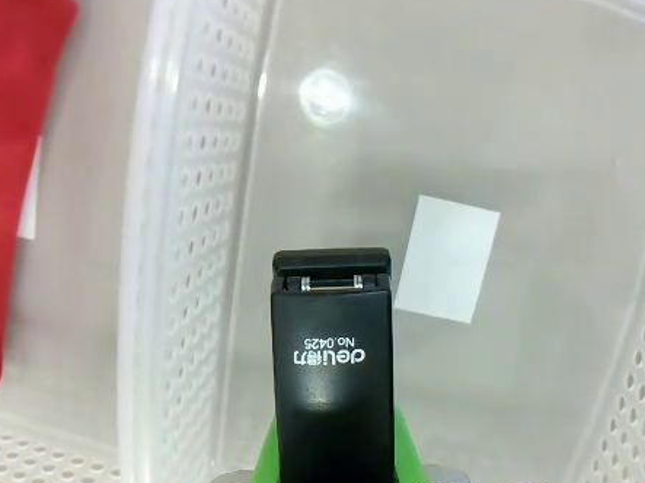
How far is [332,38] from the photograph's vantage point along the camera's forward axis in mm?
208

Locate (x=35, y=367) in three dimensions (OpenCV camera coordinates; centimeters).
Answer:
(-15.3, 6.4, 24.7)

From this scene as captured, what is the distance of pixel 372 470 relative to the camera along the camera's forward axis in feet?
0.349

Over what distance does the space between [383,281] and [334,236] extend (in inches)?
4.26

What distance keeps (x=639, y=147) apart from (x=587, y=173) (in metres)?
0.029

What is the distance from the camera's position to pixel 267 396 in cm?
23.9

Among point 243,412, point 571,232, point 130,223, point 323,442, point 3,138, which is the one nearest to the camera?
point 323,442

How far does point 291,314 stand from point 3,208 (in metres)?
0.171

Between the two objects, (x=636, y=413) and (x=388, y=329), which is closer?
(x=388, y=329)

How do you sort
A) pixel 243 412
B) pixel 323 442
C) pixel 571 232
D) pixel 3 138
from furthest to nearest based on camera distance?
pixel 243 412
pixel 571 232
pixel 3 138
pixel 323 442

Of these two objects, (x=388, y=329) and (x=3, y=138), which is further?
(x=3, y=138)

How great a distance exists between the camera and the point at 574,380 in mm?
223

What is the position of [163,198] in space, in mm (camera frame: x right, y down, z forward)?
(-47, -13, 153)

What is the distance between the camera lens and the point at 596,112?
202 millimetres

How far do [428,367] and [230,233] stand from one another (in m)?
0.106

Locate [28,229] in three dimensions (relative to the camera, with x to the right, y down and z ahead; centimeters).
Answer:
(-14.4, -0.9, 23.2)

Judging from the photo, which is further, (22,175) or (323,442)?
(22,175)

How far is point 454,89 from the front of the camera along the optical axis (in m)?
0.207

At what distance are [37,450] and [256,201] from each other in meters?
0.180

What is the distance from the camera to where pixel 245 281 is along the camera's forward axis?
9.08 inches

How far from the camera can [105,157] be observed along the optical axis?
0.223m

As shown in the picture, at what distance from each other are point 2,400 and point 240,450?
5.67 inches

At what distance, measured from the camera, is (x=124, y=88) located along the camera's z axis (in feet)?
0.709
